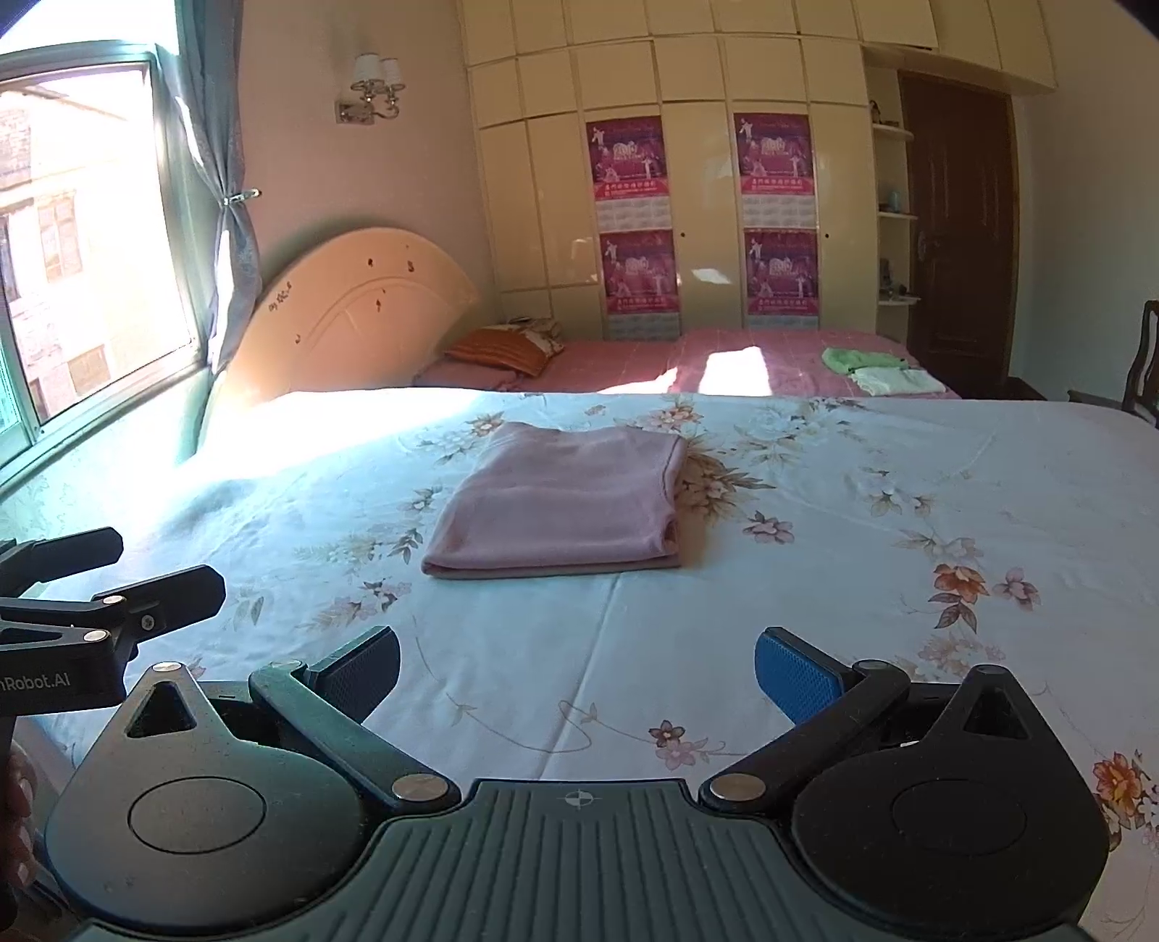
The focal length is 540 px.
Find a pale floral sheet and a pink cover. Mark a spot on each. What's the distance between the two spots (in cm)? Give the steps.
Pale floral sheet: at (935, 538), depth ~ 45.8 cm
Pink cover: at (549, 501), depth ~ 55.3 cm
Offset across the image ~ 38.9 cm
Depth offset = 55.3 - 45.8 = 9.5 cm
Straight-line distance = sqrt(offset across the image**2 + depth offset**2) = sqrt(38.9**2 + 9.5**2) = 40.0 cm
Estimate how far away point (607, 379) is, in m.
1.917
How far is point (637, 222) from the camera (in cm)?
250.8
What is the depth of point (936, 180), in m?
2.286
